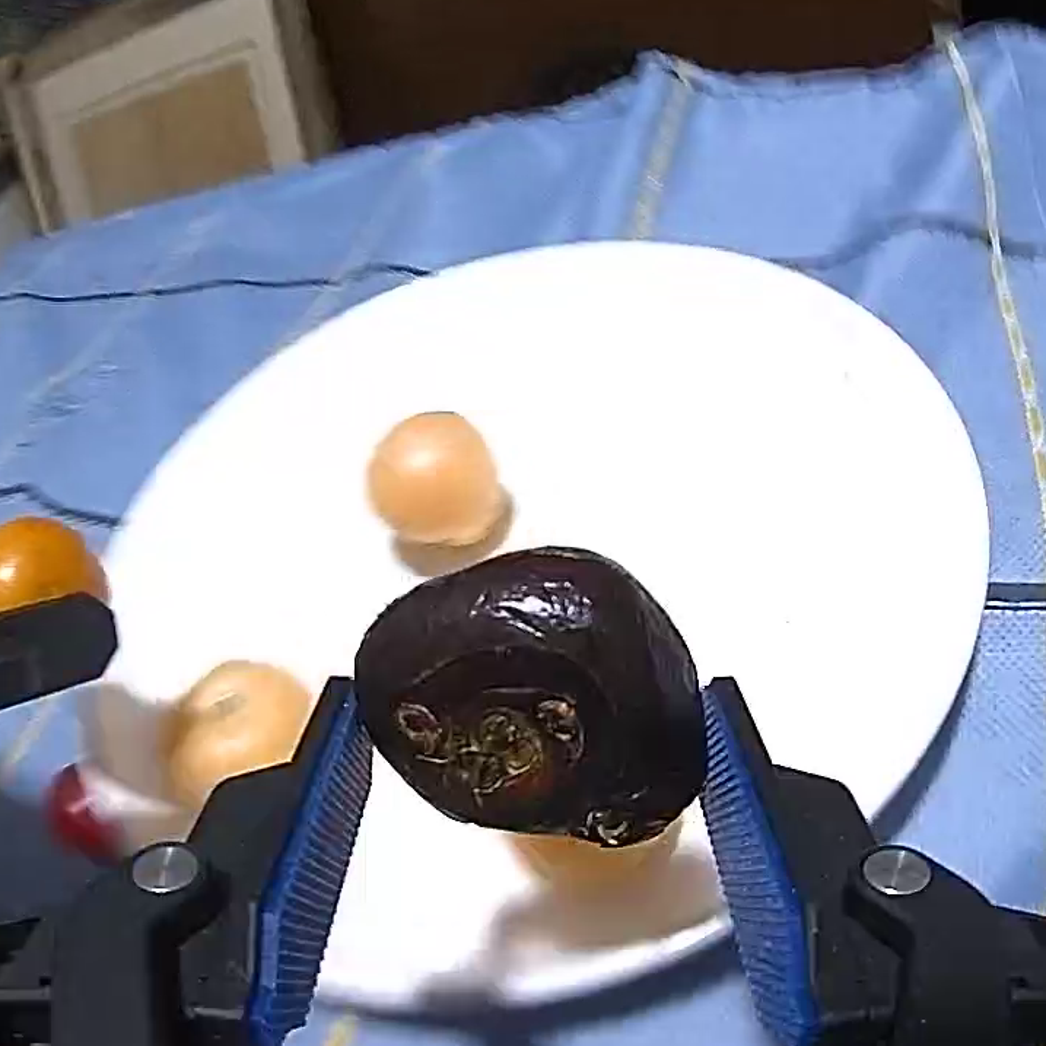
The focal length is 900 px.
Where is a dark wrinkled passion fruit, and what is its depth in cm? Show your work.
Position in the image: (528, 708)
Opposite edges: (361, 710), (699, 691)
Size in the image = sqrt((699 - 361)^2 + (710 - 691)^2) = 339 px
Actual size: about 4.3 cm
Depth = focal length * actual size / size in the image = 900 * 4.3 / 339 = 11.4 cm
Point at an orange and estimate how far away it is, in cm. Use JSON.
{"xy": [26, 566], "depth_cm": 17.2}
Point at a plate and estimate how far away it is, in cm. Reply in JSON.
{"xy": [792, 413], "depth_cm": 27.0}
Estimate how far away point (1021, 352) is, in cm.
27.4
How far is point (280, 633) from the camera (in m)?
0.271
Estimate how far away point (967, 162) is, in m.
0.335
